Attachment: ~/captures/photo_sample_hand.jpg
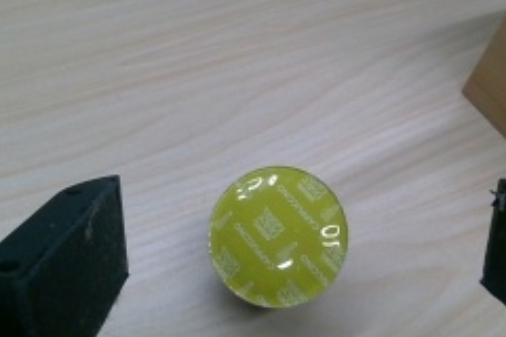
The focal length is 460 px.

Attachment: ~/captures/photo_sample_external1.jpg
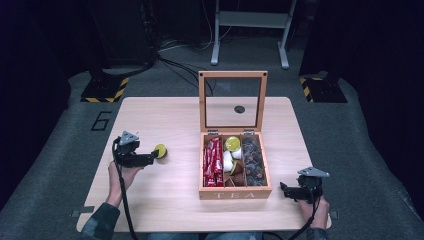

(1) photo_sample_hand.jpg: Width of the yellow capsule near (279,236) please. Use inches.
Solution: Around 2.0 in.
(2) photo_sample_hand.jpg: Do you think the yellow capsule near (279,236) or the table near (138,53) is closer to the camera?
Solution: The yellow capsule.
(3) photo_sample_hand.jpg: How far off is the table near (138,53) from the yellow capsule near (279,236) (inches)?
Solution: Around 6.5 in.
